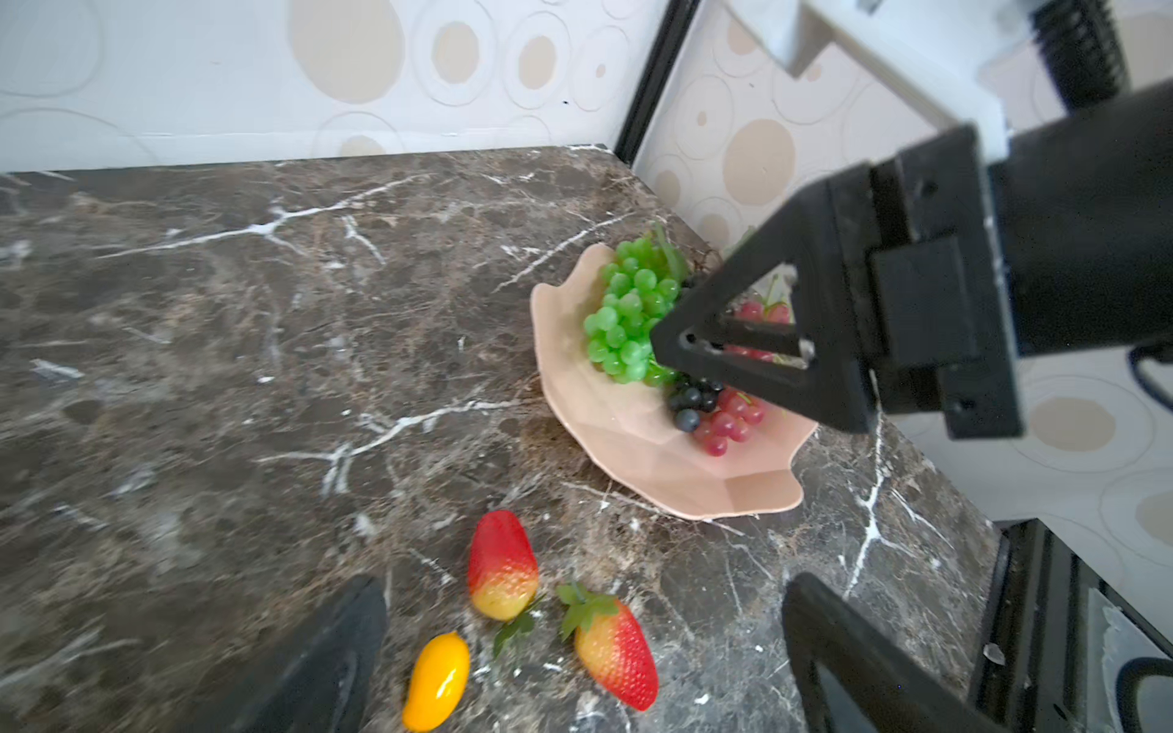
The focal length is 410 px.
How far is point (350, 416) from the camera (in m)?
0.286
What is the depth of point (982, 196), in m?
0.082
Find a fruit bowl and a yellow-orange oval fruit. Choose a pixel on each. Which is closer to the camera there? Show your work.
Fruit bowl: at (616, 418), depth ≈ 35.4 cm
Yellow-orange oval fruit: at (442, 665), depth ≈ 20.8 cm
Comparison: 20.8 < 35.4
Closer to the camera: yellow-orange oval fruit
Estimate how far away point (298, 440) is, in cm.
26.6
